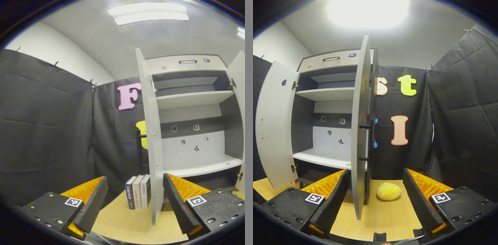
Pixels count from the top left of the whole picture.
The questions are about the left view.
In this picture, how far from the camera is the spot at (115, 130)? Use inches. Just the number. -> 18.0
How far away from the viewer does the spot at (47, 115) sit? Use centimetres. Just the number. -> 34.2
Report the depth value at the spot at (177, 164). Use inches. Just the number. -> 10.2
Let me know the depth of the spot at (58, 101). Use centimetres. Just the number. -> 38.9
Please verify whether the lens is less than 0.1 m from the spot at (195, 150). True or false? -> false
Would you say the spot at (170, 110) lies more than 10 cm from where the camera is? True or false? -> true
